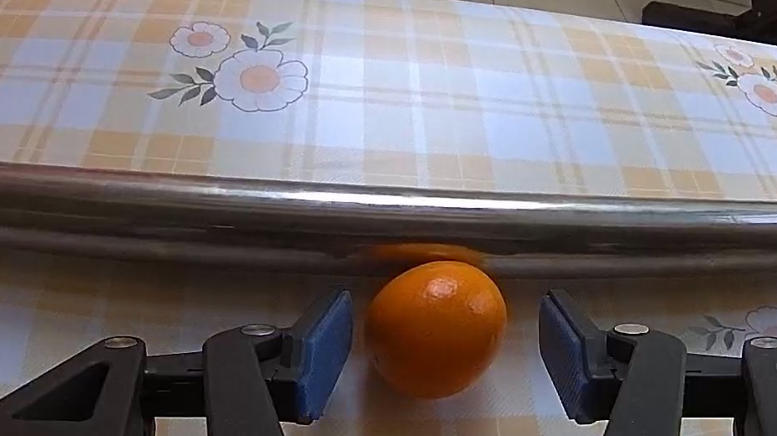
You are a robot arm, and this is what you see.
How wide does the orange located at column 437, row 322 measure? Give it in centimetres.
4
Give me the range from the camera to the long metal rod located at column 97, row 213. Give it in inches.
6
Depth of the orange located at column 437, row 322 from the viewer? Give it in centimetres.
15
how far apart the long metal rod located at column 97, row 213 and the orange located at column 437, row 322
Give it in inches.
4
